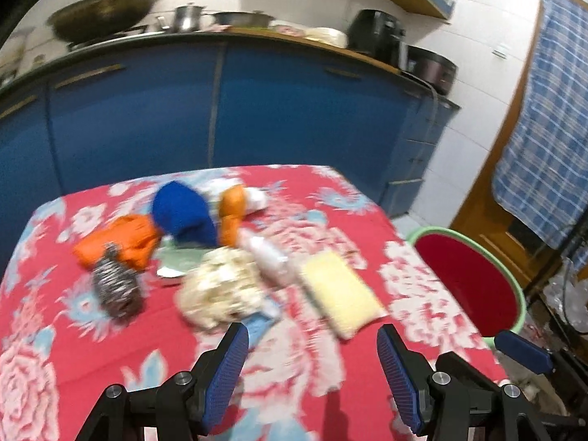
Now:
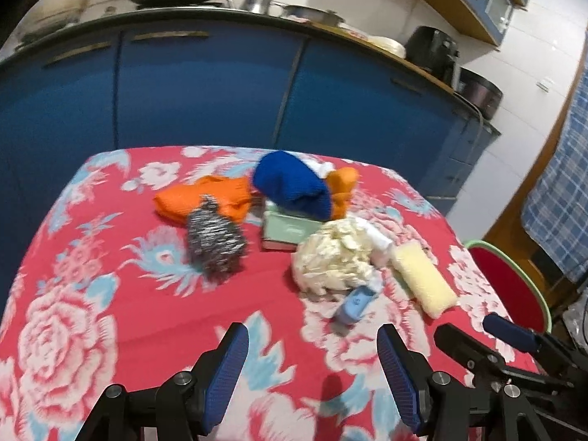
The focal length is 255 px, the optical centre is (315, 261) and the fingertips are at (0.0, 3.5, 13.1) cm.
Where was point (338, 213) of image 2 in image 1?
[226, 238]
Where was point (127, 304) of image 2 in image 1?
[61, 352]
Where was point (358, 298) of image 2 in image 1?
[256, 325]
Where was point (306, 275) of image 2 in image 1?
[189, 313]
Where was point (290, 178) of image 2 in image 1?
[175, 211]
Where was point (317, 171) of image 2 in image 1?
[214, 194]
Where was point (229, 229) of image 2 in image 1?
[119, 277]
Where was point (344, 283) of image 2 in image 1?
[230, 315]
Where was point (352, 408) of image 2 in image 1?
out of view
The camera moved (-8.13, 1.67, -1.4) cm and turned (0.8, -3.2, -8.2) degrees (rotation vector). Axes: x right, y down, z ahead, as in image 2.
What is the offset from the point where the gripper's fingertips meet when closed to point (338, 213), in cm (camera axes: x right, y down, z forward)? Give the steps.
Match in image 1: (226, 238)
Lens distortion: small
Corrected for the turn = (226, 238) rotated by (-0.8, 3.2, 8.2) degrees = (246, 231)
Parallax in x = 246 - 338 = -92 px
Pixels from centre = 246 - 315 = -69 px
Depth = (focal length · move right - pixels from centre · move ahead) / parallax = (255 · (-8.13) - (-69) · (-1.4)) / (-92) = (-2073.15 - 96.6) / (-92) = -2169.75 / (-92) = 23.6 cm
Right of the camera ≈ 2.2 cm
Down from the camera ≈ -4.6 cm
From the fingertips = (right, down, depth) - fingertips = (2.2, -4.6, 23.6) - (0.0, 3.5, 13.1) = (2.2, -8.1, 10.5) cm
Between the fingers? no
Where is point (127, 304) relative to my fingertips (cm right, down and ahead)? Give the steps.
Match in image 1: (61, 352)
Lens distortion: too large to triangulate
Depth by eye ≈ 14.9 cm
Right of the camera ≈ -13.9 cm
Down from the camera ≈ 3.1 cm
From the fingertips = (right, down, depth) - fingertips = (-13.9, 3.1, 14.9) - (0.0, 3.5, 13.1) = (-13.9, -0.4, 1.8) cm
Between the fingers? no
